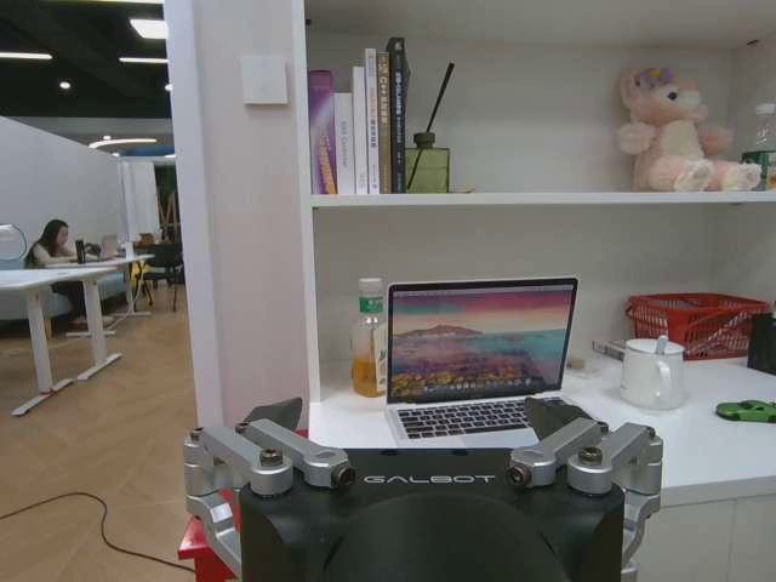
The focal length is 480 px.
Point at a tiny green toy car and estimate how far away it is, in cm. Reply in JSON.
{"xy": [753, 411], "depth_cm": 70.0}
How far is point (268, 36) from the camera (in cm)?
93.7
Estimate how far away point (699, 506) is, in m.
0.551
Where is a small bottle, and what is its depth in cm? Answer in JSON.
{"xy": [432, 175], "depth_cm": 89.6}
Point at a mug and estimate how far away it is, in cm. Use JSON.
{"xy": [652, 376], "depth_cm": 74.5}
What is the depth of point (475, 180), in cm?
103.9
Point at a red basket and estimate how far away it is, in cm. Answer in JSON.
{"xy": [709, 324], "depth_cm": 98.2}
